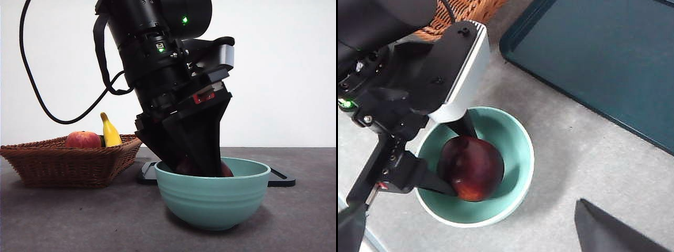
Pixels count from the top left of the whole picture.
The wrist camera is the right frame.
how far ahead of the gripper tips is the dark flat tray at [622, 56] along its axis approx. 290 mm
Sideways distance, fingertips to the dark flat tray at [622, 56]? right 167 mm
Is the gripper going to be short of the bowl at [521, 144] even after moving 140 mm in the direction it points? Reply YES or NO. YES
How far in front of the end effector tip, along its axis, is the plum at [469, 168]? approx. 182 mm
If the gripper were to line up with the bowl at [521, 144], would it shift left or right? right
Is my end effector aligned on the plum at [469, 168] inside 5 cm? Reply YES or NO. NO
